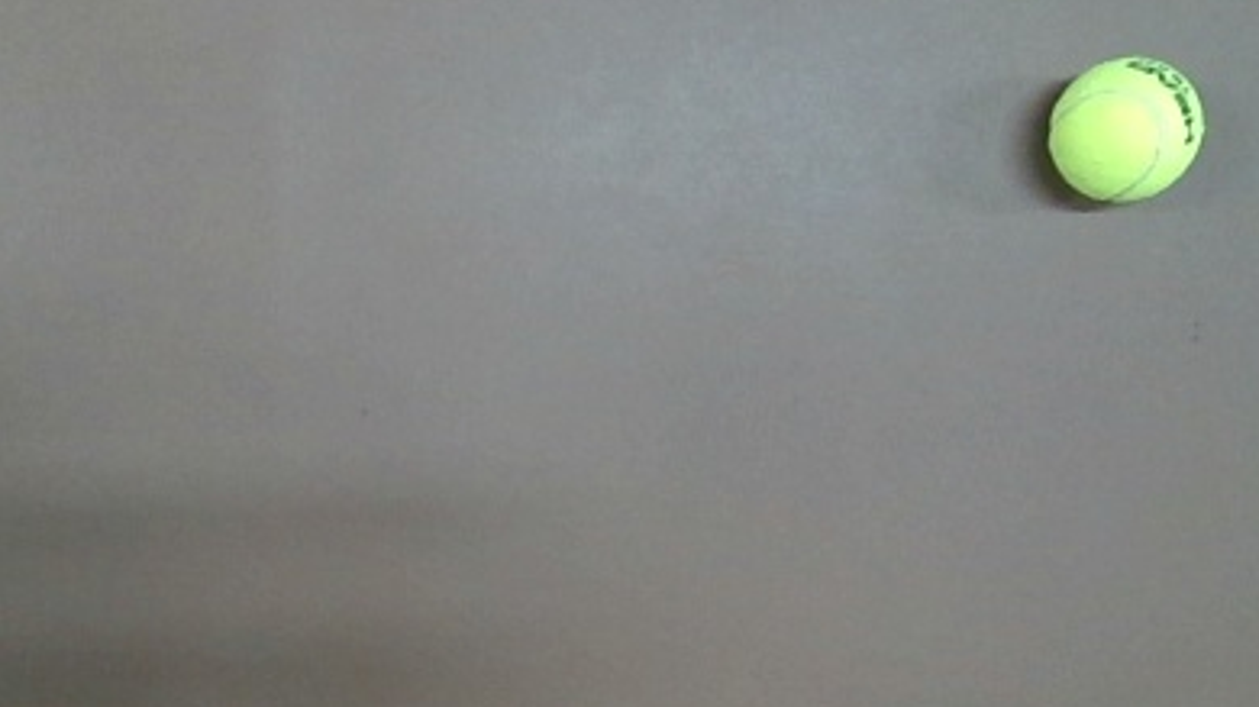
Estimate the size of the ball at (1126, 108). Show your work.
Real size: about 6.5 cm
Edges: (1126, 59), (1126, 201)
Size in the image = 201 - 59 = 142 px
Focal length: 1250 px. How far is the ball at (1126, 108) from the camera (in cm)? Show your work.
Distance from the camera = focal length * real size / size in the image = 1250 * 6.5 / 142 = 57.2 cm
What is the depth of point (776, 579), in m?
0.653
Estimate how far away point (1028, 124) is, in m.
0.619
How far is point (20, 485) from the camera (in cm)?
65.1
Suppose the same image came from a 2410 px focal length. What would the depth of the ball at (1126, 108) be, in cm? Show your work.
Distance from the camera = focal length * real size / size in the image = 2410 * 6.5 / 142 = 110.3 cm
